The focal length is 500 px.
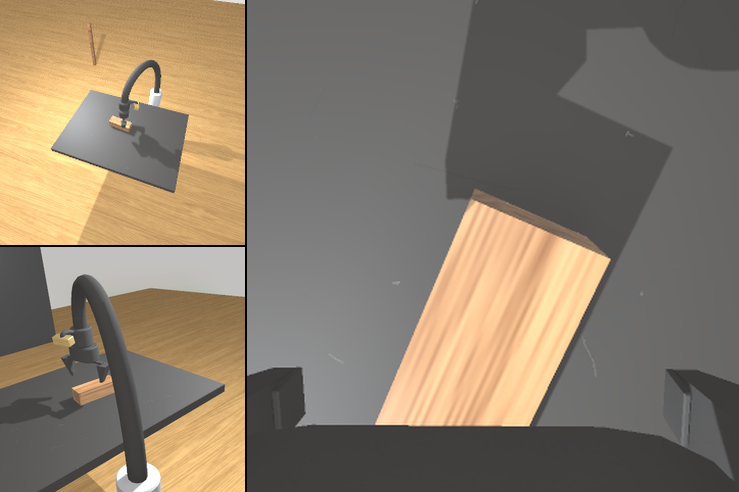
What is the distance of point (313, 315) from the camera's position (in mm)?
211

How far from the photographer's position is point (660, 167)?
20.0 centimetres

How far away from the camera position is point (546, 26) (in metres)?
0.189

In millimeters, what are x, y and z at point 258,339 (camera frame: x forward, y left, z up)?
(213, 101, -40)

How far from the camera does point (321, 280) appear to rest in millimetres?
208

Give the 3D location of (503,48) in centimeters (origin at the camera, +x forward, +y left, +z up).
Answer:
(19.1, -0.4, 7.6)

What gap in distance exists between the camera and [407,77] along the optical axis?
0.632ft

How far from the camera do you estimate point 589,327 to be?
0.213 m

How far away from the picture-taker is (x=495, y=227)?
162mm

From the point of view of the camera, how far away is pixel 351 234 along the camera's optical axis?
0.671ft

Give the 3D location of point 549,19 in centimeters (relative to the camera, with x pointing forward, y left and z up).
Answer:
(18.9, -2.2, 8.6)

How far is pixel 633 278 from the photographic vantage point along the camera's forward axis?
209 millimetres
